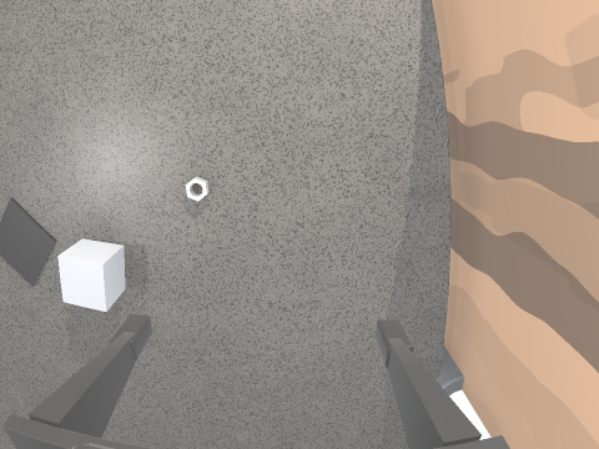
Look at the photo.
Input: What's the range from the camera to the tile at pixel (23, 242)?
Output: Approx. 332 millimetres
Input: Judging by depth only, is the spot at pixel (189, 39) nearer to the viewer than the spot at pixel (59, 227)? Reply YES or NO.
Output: YES
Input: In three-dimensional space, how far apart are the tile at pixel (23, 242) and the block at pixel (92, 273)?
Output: Approx. 135 millimetres
